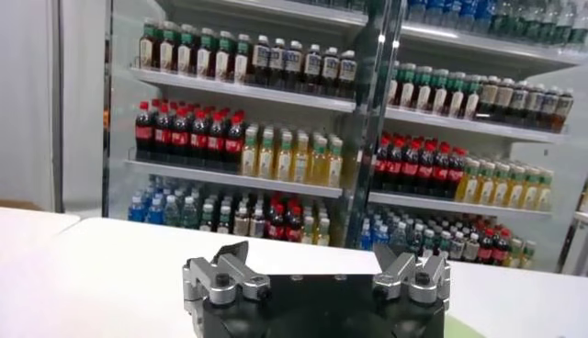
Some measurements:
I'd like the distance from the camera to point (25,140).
Maybe 170.7 cm.
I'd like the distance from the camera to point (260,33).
Maybe 146.1 cm.
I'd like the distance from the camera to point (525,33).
Maybe 129.3 cm.
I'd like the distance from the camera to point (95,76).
Maybe 167.9 cm.
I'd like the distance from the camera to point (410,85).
Maybe 126.2 cm.
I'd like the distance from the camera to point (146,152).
Maybe 122.9 cm.
